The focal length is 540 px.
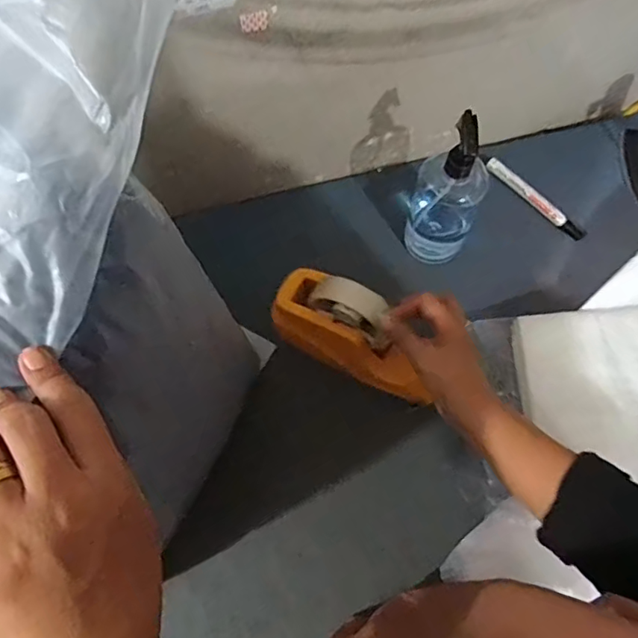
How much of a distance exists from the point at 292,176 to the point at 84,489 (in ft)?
1.702

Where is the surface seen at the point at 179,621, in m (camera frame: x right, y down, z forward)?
(-0.129, 0.284, 0.497)

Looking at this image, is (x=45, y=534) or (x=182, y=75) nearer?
(x=45, y=534)

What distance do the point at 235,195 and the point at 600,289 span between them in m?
0.451

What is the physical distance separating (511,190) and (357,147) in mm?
202

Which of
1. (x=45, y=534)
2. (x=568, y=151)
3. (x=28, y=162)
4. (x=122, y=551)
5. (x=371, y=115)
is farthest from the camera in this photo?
(x=568, y=151)

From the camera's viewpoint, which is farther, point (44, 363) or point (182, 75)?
point (182, 75)

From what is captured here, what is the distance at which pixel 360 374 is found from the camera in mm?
571

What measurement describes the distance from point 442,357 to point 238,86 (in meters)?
0.334

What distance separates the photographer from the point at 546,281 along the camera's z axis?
646mm

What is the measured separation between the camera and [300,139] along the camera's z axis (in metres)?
0.628

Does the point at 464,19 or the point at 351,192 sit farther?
the point at 351,192

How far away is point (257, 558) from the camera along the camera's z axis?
0.531m

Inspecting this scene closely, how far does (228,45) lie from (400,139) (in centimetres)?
25.0

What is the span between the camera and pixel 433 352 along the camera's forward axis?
1.511ft

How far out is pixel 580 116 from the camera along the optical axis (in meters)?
0.727

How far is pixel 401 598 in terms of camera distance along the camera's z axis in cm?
44.5

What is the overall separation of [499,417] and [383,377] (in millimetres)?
156

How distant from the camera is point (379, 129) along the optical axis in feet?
2.129

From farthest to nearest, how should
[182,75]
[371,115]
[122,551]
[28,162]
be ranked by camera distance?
[371,115] > [182,75] > [28,162] > [122,551]

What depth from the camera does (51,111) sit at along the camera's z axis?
0.266m

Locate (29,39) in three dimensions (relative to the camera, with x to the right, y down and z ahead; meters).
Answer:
(-0.135, -0.130, 0.266)

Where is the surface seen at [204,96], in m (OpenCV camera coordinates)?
(-0.111, -0.218, 0.552)
